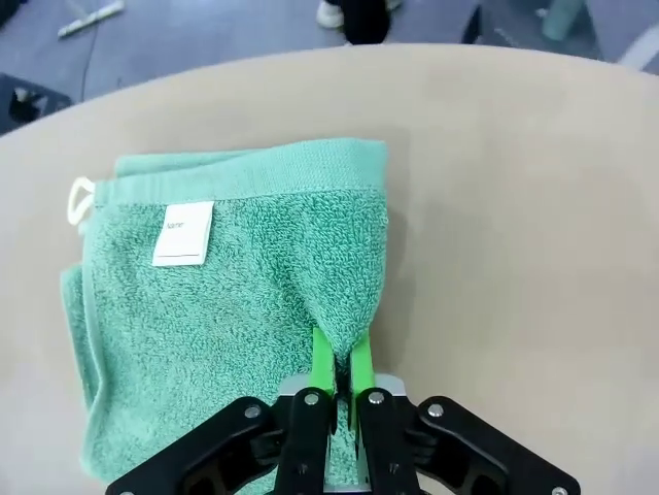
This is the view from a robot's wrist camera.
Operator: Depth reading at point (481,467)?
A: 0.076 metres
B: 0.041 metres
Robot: A
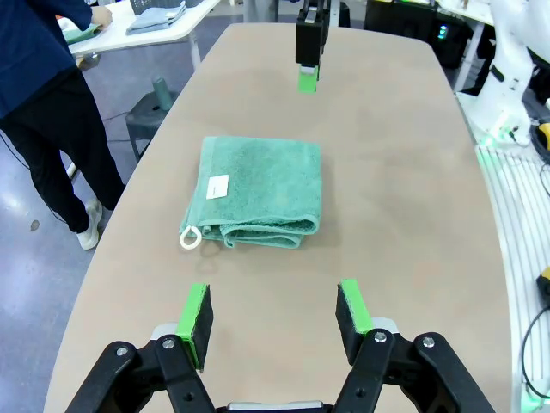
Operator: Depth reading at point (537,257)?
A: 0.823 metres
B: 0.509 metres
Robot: B
